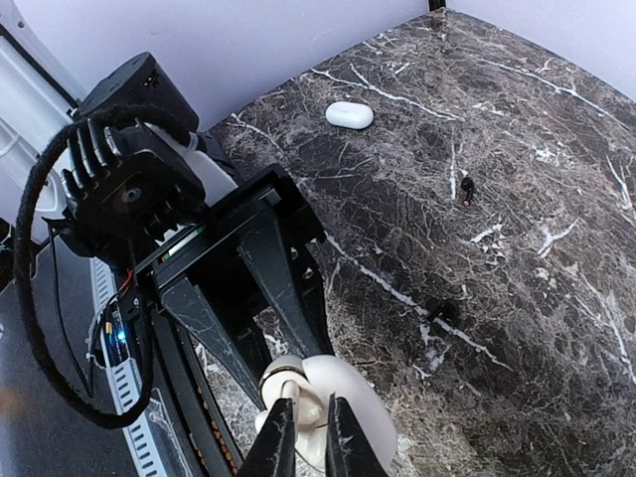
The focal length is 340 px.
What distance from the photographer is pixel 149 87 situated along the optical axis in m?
0.171

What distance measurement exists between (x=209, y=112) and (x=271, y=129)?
166mm

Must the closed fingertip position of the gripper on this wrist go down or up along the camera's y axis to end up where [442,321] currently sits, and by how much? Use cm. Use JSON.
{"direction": "down", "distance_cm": 2.1}

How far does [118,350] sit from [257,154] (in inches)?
12.66

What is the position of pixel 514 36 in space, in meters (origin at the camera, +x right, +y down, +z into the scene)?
(0.378, -0.373, 0.470)

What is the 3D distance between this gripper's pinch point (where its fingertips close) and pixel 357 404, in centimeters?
2.0

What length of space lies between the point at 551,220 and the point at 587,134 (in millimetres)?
166

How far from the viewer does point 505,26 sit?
504mm

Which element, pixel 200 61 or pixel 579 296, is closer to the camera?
pixel 579 296

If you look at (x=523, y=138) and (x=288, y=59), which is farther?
(x=288, y=59)

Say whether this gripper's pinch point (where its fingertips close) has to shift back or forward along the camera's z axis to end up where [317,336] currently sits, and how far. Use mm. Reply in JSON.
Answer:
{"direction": "forward", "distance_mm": 41}

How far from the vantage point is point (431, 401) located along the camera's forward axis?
9.87 inches

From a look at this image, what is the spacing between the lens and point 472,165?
35.7 cm

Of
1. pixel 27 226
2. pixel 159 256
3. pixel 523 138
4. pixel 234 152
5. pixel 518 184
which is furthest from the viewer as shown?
pixel 234 152

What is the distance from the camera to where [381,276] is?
0.323m

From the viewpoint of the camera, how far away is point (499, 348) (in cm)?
25.4

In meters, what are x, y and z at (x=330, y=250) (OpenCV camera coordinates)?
(0.023, 0.012, 0.354)

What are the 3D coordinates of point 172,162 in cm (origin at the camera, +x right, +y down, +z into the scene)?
(-4.5, -2.6, 10.5)

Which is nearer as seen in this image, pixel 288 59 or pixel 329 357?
pixel 329 357

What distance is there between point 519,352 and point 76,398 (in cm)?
31.4

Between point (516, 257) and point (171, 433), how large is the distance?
0.387 metres

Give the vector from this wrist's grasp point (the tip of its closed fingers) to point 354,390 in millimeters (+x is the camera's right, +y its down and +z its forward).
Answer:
(15, -1, 13)

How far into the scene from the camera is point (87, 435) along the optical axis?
0.309 metres

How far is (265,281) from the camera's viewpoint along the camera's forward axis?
5.58 inches

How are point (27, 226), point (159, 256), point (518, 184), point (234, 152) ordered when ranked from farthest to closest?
point (234, 152), point (518, 184), point (159, 256), point (27, 226)

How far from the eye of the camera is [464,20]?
531 millimetres

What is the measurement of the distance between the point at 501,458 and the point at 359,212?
0.924 ft
